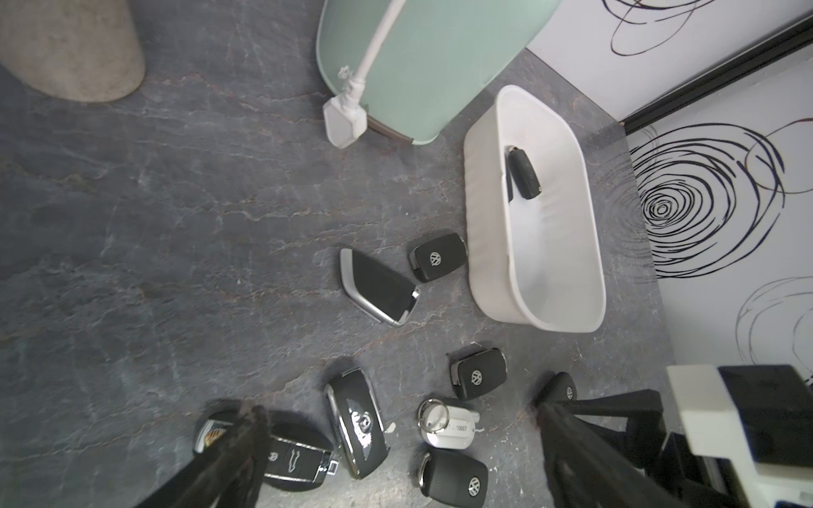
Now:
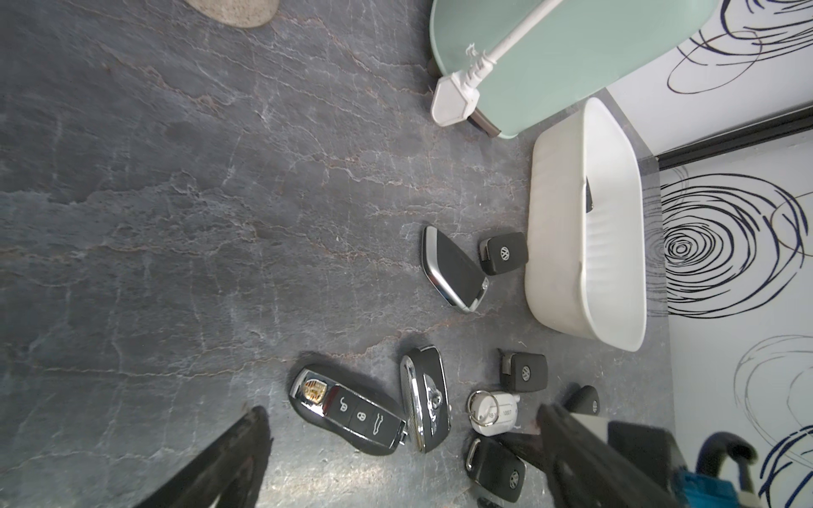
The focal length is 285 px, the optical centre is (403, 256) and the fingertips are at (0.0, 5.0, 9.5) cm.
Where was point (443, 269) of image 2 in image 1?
[363, 288]
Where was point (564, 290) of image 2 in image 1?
[500, 285]
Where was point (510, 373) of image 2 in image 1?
[458, 380]
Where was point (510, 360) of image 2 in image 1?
[456, 367]
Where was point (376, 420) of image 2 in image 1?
[291, 457]
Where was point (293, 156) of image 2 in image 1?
[179, 211]
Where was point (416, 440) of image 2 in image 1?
[349, 467]
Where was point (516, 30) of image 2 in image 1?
[366, 48]
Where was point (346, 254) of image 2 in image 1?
[251, 295]
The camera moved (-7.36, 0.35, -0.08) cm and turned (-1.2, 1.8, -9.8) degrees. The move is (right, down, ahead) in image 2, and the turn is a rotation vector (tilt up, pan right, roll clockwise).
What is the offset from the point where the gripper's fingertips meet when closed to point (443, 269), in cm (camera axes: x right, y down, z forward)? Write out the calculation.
Match in image 1: (363, 288)
Lens distortion: small
Corrected for the turn = (363, 288) rotated by (1.2, -1.8, 9.8) degrees = (350, 274)
Disparity in x = 350 − 443 = -93 px
Pixels from centre = 350 − 403 = -53 px
Depth = (focal length × move right − pixels from centre × move ahead) / disparity = (285 × (-7.36) − (-53) × (-0.08)) / (-93) = (-2097.6 − 4.24) / (-93) = -2101.84 / (-93) = 22.6 cm
Right of the camera = (x − centre x) × depth / focal length = (443 − 403) × 22.6 / 285 = 3.2 cm
Down from the camera = (y − centre y) × depth / focal length = (269 − 256) × 22.6 / 285 = 1.0 cm
Offset = (right, down, depth) − fingertips = (3.2, 1.0, 22.6) − (0.0, 5.0, 9.5) = (3.2, -4.0, 13.1) cm
Between the fingers? no
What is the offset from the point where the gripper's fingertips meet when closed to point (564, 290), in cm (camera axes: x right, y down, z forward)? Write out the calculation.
Match in image 1: (500, 285)
Lens distortion: small
Corrected for the turn = (500, 285) rotated by (1.2, -1.8, 9.8) degrees = (484, 294)
Disparity in x = 484 − 564 = -80 px
Pixels from centre = 484 − 403 = 81 px
Depth = (focal length × move right − pixels from centre × move ahead) / disparity = (285 × (-7.36) − 81 × (-0.08)) / (-80) = (-2097.6 − (-6.48)) / (-80) = -2091.12 / (-80) = 26.1 cm
Right of the camera ≈ 14.8 cm
Down from the camera ≈ 2.9 cm
Offset = (right, down, depth) − fingertips = (14.8, 2.9, 26.1) − (0.0, 5.0, 9.5) = (14.8, -2.1, 16.6) cm
Between the fingers? no
